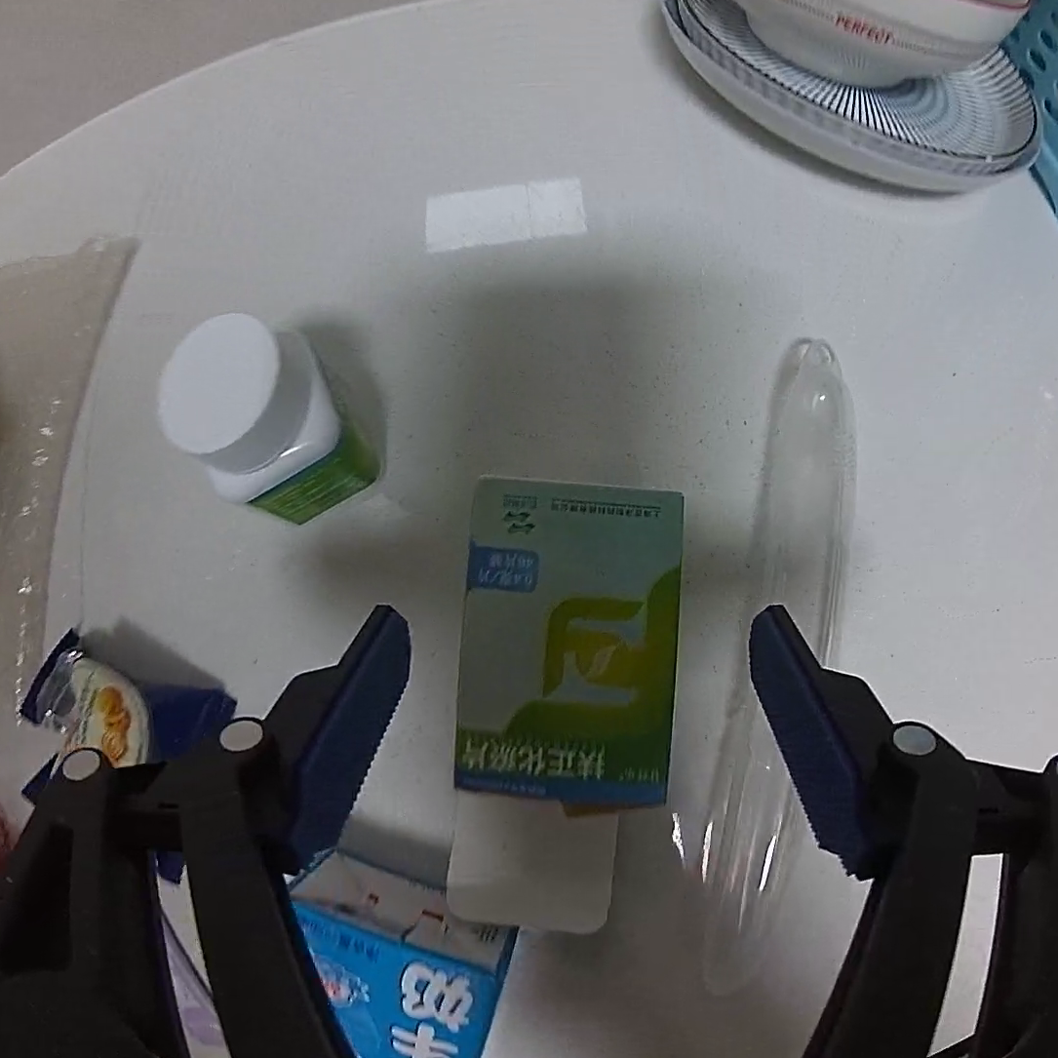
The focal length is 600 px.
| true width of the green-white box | 4.6 cm |
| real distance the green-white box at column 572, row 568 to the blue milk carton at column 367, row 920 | 11.2 cm |
